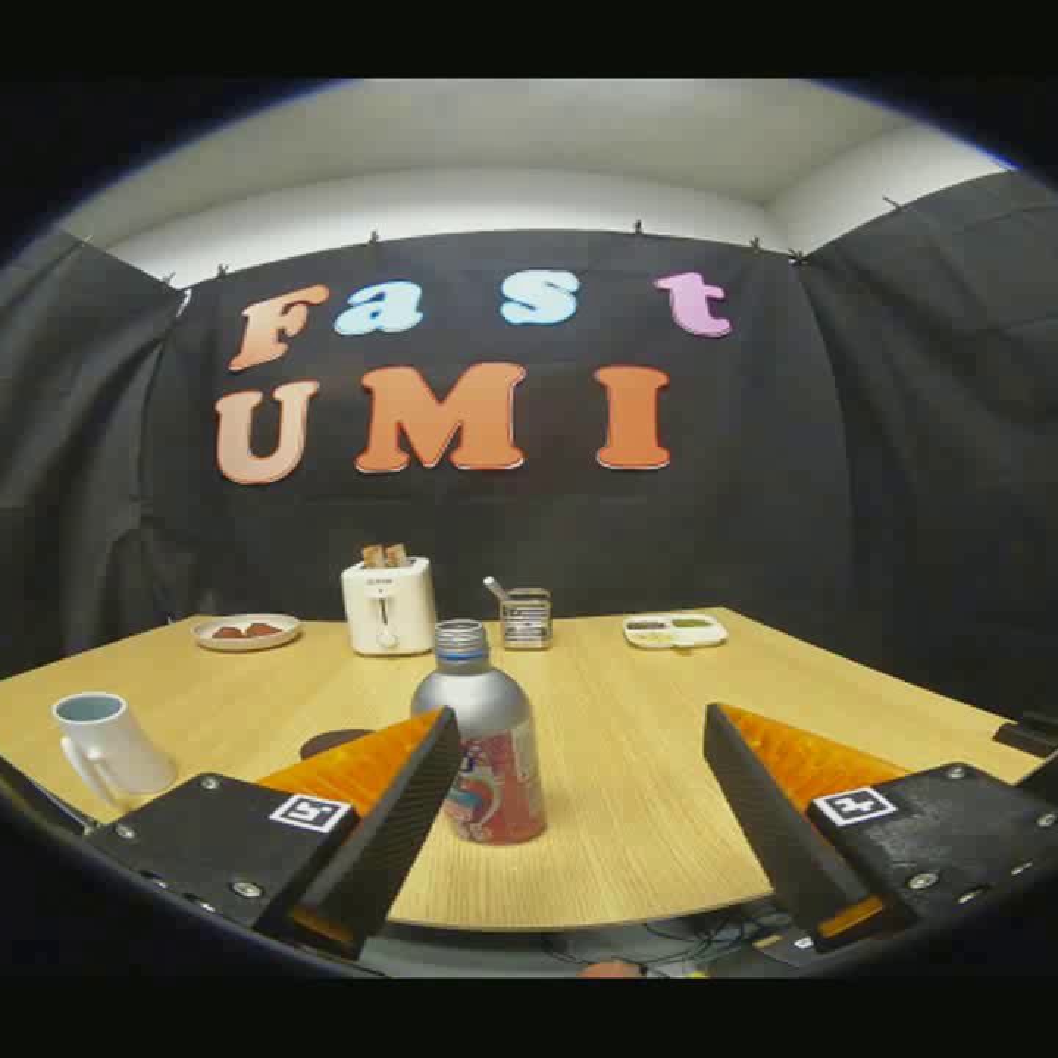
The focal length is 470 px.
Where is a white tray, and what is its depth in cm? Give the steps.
Location: (675, 631)
Opposite edges: (623, 631), (728, 631)
Span in the image = 728 − 623 = 105 px
True span ≈ 17.9 cm
Distance = focal length × true span ÷ span in the image = 470 × 17.9 ÷ 105 = 80.1 cm
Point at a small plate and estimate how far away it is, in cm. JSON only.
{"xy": [246, 632], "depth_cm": 71.4}
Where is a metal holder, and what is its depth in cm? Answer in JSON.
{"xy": [525, 617], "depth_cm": 76.9}
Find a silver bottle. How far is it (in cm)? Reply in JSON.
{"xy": [488, 735], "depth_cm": 22.5}
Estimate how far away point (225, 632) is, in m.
0.696
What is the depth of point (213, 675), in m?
0.529
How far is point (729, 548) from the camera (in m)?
1.015
